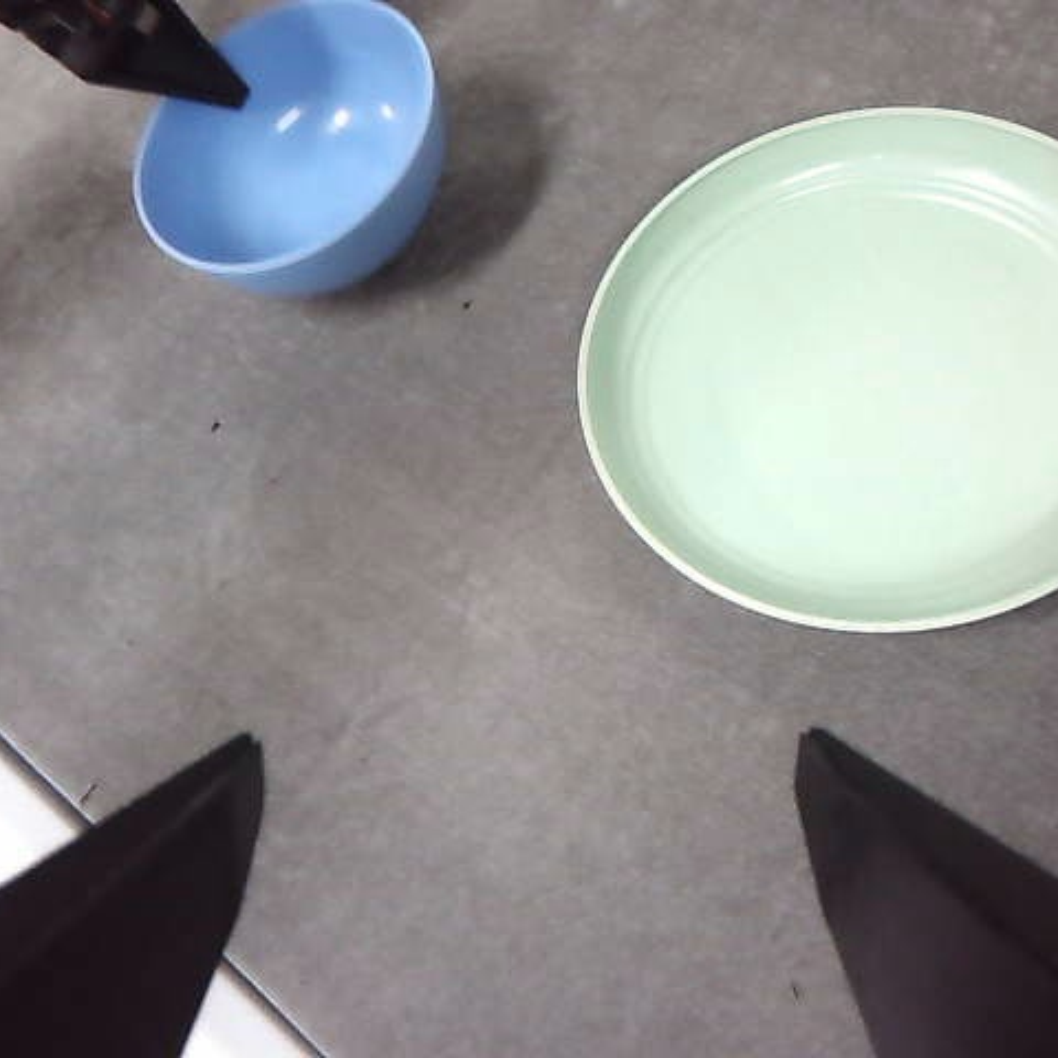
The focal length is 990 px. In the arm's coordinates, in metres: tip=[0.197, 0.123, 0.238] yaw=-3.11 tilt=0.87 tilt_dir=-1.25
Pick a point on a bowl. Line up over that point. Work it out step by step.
Bowl: pixel (287, 192)
Where the gripper would land: (740, 913)
Gap right in the image ≈ -0.176 m
Gap up in the image ≈ 0.309 m
Image right, in the arm's axes = (cos(yaw), sin(yaw)) = (cos(-3.11), sin(-3.11)) = (-1.000, -0.032)
Image up, in the arm's axes = (-sin(yaw), cos(yaw)) = (0.032, -1.000)
Move = gap right × image right + gap up × image up = -0.176 × (-1.000, -0.032) + 0.309 × (0.032, -1.000) = (0.186, -0.303) m
New position = tip + move = (0.197, 0.123) + (0.186, -0.303) = (0.383, -0.180) m
Length of the move = √(0.186² + (-0.303)²) = 0.356 m
Lined up before moving (within 0.02 m)? 0.356 ≥ 0.02, so no
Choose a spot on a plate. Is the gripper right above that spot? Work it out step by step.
Plate: pixel (895, 351)
Where the gripper would land: (740, 913)
Gap right in the image ≈ 0.072 m
Gap up in the image ≈ 0.187 m
Image right, in the arm's axes = (cos(yaw), sin(yaw)) = (cos(-3.11), sin(-3.11)) = (-1.000, -0.032)
Image up, in the arm's axes = (-sin(yaw), cos(yaw)) = (0.032, -1.000)
Move = gap right × image right + gap up × image up = 0.072 × (-1.000, -0.032) + 0.187 × (0.032, -1.000) = (-0.066, -0.189) m
New position = tip + move = (0.197, 0.123) + (-0.066, -0.189) = (0.131, -0.066) m
Length of the move = √((-0.066)² + (-0.189)²) = 0.200 m
Lined up (within 0.02 m)? 0.200 ≥ 0.02, so no
